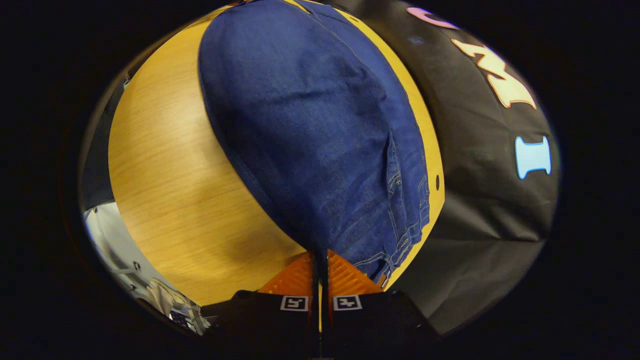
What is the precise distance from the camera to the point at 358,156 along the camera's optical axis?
0.550 feet

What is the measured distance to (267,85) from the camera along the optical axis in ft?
0.330

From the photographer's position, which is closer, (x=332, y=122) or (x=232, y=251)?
(x=232, y=251)

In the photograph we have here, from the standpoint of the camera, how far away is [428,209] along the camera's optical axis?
318 mm

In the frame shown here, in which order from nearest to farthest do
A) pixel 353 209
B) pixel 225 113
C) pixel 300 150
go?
pixel 225 113 → pixel 300 150 → pixel 353 209

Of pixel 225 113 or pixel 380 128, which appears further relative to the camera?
pixel 380 128

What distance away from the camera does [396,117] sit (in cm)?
22.5

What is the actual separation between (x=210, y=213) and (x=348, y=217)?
0.407 feet

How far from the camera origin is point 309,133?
129mm

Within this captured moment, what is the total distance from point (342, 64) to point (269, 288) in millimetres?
256

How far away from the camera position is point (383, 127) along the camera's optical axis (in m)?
0.187

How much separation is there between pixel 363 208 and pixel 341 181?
46mm

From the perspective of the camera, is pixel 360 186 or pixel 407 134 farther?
pixel 407 134

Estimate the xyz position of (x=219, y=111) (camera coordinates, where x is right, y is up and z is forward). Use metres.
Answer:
(-0.074, 0.061, 0.088)

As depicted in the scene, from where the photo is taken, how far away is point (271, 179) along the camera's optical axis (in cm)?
11.4

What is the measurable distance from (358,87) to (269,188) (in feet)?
0.562

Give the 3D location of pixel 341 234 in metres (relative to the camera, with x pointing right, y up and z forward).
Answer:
(0.020, -0.057, 0.148)

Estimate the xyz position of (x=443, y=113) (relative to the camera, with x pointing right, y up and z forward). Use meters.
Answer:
(0.427, 0.279, 0.375)

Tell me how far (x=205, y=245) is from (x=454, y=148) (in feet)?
2.190

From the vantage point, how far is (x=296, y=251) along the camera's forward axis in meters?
0.128

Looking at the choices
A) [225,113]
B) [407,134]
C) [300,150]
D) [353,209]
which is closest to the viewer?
[225,113]

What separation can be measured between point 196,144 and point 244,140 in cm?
3.7

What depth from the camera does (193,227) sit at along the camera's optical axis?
8.0 cm
